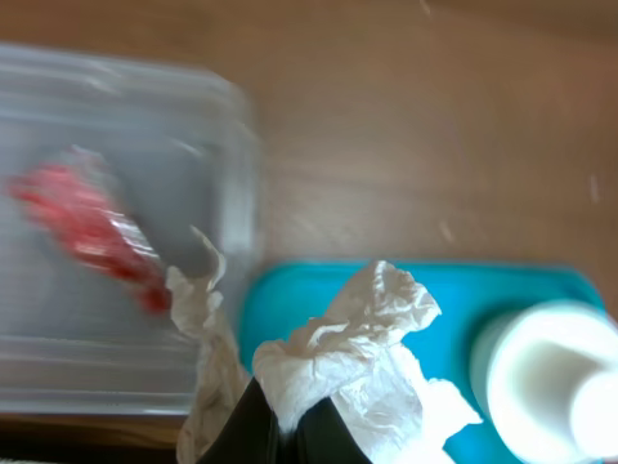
The camera is separated from the red wrapper @ x=86, y=232 by 289 mm.
The camera is separated from pixel x=278, y=249 by 327 mm.
The camera is separated from pixel x=565, y=333 by 305 mm.
The camera is separated from pixel x=269, y=328 by 320 mm.
